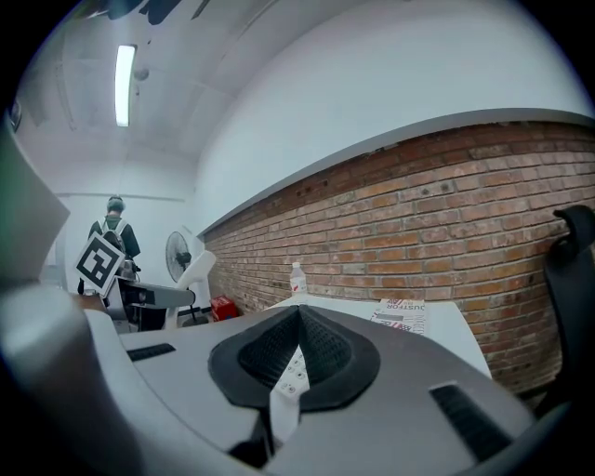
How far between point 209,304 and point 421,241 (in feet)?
10.46

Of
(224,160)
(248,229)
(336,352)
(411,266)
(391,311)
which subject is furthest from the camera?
(224,160)

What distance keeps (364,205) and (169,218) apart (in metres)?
3.11

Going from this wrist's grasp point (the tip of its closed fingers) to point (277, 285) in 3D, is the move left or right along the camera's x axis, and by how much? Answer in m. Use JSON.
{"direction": "left", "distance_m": 0.150}

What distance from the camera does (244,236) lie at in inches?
51.45

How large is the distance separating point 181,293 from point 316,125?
0.83m

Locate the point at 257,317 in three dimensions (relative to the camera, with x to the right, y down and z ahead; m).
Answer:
(-0.028, 0.055, 0.087)

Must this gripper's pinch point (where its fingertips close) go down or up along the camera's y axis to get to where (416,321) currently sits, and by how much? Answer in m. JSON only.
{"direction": "down", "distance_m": 0.194}

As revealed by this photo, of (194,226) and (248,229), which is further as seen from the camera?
(194,226)

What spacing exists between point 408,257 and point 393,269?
0.08 meters

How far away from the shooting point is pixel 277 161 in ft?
2.56

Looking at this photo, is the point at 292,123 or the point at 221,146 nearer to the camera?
the point at 292,123

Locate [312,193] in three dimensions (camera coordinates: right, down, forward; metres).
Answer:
(0.082, -0.253, 0.794)

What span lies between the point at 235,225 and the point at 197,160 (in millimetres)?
2471

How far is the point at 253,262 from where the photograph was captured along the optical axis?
121.2 centimetres

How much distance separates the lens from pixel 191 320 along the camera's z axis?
1.78m

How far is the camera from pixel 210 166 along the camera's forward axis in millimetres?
1736

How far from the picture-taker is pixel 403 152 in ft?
1.57

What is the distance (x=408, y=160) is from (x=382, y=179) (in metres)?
0.15

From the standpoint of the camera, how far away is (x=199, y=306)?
87.17 inches

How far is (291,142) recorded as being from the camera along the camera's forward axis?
706 mm

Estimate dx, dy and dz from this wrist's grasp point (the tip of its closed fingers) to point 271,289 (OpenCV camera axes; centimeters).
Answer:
(-20.2, 35.6, 94.0)

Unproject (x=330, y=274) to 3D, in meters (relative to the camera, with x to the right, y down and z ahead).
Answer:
(0.169, 0.200, 0.726)

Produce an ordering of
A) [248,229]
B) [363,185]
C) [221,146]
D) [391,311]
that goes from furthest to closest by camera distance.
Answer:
[221,146], [248,229], [363,185], [391,311]

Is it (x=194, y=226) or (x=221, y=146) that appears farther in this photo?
(x=194, y=226)

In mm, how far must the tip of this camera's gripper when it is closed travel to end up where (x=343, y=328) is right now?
48

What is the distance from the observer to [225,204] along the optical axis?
1291mm
